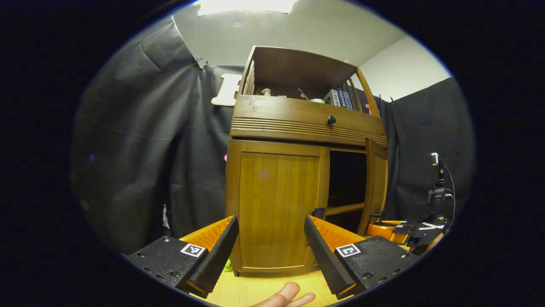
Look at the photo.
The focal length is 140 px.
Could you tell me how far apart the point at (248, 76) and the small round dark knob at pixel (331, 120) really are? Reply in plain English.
The real-world distance between the point at (248, 76) and the small round dark knob at pixel (331, 120) is approximately 368 millimetres.

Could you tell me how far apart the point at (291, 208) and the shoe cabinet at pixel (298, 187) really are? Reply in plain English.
The real-world distance between the point at (291, 208) and the shoe cabinet at pixel (298, 187) is approximately 63 millimetres.

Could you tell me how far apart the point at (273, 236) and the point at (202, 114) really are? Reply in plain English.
The real-world distance between the point at (273, 236) and the point at (202, 114) is approximately 796 millimetres.

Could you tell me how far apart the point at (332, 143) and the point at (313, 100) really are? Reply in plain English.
The real-world distance between the point at (332, 143) and the point at (313, 100) is approximately 279 millimetres.

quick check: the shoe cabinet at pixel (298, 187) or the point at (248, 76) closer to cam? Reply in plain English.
Measured from the camera, the closer of the shoe cabinet at pixel (298, 187) and the point at (248, 76) is the shoe cabinet at pixel (298, 187).

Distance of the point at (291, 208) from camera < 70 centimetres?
yes

